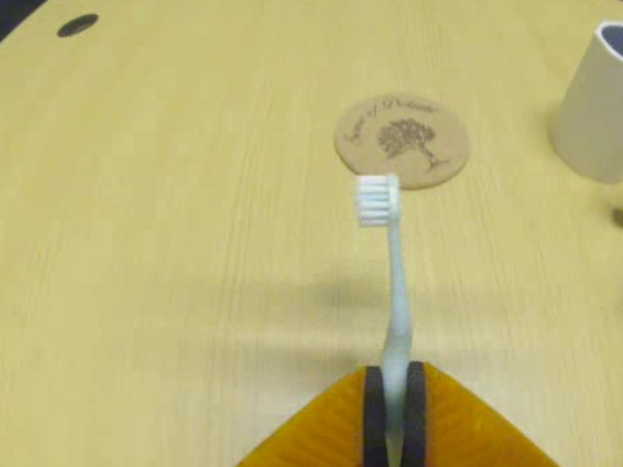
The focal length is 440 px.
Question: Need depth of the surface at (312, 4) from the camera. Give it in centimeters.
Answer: 43.3 cm.

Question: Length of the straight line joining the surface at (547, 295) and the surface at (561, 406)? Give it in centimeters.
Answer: 7.8 cm.

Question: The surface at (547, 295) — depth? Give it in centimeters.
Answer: 22.9 cm.

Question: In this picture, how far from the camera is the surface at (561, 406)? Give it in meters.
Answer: 0.191 m.

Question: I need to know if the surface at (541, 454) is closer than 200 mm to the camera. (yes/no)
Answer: Yes.

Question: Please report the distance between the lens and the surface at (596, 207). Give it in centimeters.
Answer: 25.9 cm.

